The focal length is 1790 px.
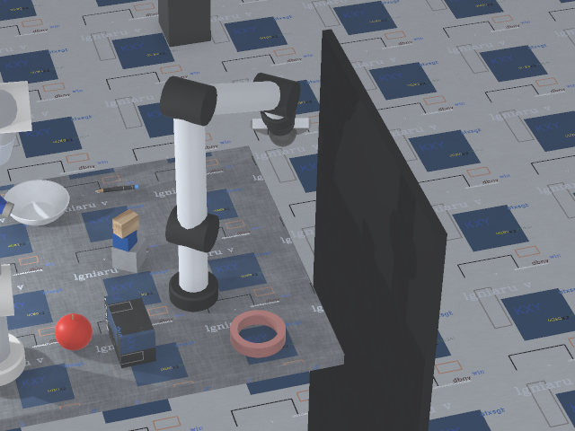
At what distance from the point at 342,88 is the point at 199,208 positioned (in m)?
0.500

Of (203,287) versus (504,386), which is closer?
(203,287)

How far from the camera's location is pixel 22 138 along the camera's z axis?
5302 mm

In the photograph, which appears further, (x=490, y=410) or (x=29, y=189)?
(x=490, y=410)

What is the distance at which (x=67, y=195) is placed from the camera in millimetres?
3556

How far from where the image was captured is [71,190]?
3628 millimetres

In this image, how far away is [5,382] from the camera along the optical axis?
3.189 meters

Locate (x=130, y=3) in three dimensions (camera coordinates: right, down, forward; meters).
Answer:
(-0.516, -0.700, 5.884)

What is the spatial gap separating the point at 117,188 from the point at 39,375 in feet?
1.785

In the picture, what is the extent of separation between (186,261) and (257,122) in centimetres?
41.2

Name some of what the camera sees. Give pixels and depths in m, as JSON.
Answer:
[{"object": "block", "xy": [125, 241], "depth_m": 3.391}, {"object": "bowl", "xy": [38, 201], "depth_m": 3.591}]

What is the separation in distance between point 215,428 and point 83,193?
39.14 inches

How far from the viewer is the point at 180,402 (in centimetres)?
446.8

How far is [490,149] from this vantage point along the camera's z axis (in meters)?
5.302

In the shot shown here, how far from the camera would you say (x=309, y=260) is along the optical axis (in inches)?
192.79

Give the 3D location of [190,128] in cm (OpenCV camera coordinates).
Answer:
(-16.7, -15.0, 309.7)

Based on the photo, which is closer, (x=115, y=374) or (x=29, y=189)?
(x=115, y=374)

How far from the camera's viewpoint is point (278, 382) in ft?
14.866
